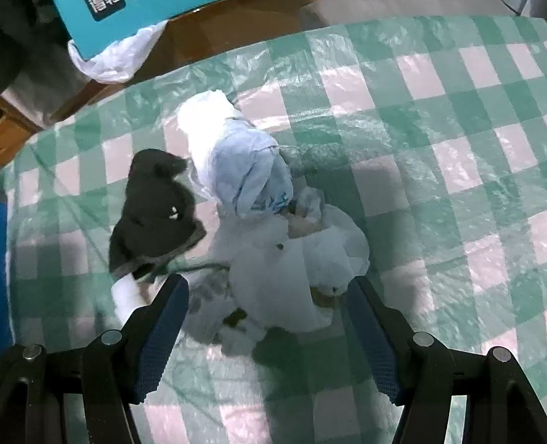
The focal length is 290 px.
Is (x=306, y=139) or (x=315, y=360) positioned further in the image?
(x=306, y=139)

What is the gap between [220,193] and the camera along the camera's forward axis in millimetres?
144

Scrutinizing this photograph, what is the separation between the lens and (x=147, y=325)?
0.267 feet

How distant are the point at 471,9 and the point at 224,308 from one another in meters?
1.084

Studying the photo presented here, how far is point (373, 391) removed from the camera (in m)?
0.150

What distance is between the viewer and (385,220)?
0.171 m

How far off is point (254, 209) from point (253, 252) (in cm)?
2.2

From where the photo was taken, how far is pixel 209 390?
0.543ft

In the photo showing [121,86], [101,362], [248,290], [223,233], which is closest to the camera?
[101,362]

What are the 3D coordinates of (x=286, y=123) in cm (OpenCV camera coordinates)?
(0.9, -6.5, 18.6)

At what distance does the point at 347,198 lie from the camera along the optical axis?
177 millimetres

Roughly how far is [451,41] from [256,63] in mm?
157

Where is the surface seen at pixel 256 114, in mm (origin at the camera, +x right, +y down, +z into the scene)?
(-12, -73, 189)

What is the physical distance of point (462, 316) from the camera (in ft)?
0.491

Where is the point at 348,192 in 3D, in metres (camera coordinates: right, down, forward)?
(0.047, -0.018, 0.177)

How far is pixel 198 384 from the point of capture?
16.7 cm

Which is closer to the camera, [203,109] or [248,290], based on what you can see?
[248,290]

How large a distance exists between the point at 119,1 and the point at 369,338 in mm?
434

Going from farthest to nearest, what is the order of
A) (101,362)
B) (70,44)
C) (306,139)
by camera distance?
(70,44) → (306,139) → (101,362)

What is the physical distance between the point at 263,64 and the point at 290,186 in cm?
9.6

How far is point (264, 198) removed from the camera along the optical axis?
0.465 ft

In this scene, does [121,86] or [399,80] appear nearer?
[399,80]
